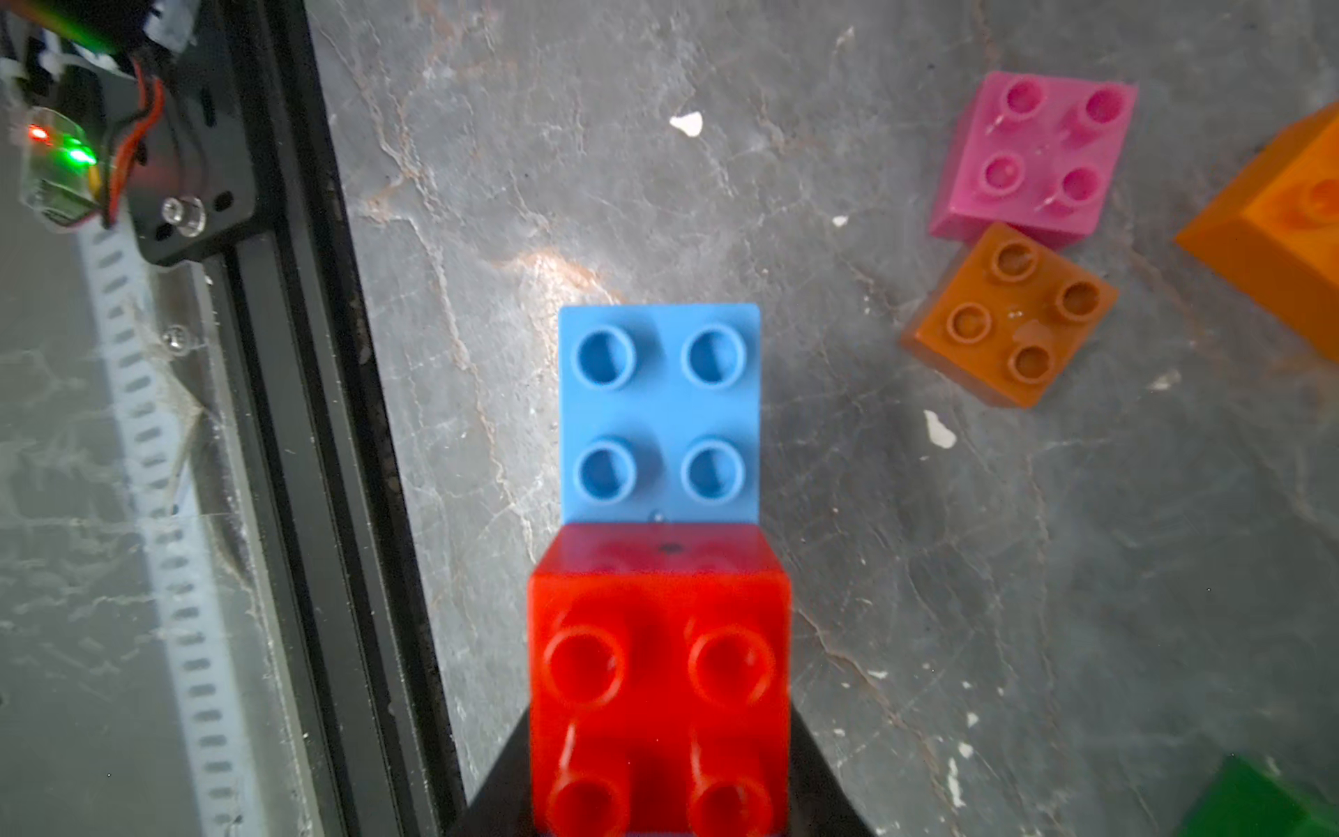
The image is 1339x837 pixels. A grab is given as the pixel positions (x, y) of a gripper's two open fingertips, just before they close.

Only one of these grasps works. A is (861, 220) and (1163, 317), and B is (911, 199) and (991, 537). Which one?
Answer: A

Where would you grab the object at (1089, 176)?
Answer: [[883, 239], [1144, 278]]

